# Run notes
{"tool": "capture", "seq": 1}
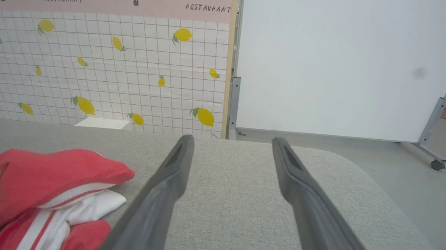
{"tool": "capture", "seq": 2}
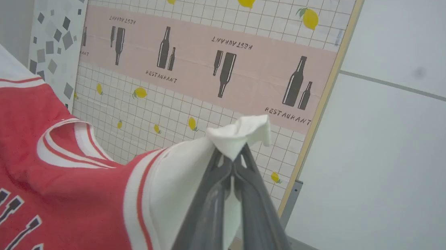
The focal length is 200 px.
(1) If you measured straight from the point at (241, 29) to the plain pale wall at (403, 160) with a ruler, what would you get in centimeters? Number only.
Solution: 85.3
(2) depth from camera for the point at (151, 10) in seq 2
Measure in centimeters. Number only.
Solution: 91.4
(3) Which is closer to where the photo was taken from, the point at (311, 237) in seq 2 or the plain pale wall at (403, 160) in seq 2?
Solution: plain pale wall at (403, 160) in seq 2
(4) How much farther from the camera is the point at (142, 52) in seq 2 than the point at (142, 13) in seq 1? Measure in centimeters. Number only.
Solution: 16.7
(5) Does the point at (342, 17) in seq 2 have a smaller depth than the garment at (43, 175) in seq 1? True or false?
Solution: False
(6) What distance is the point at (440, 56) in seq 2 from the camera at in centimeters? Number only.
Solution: 71.9
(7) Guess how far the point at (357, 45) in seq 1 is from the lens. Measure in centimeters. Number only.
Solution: 96.8
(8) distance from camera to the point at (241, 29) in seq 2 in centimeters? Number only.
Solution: 78.0
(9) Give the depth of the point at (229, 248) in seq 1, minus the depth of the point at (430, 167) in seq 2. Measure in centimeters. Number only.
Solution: -54.6
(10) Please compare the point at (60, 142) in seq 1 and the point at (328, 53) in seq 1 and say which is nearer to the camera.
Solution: point at (60, 142) in seq 1
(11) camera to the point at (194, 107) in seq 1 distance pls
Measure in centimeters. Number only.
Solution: 94.9
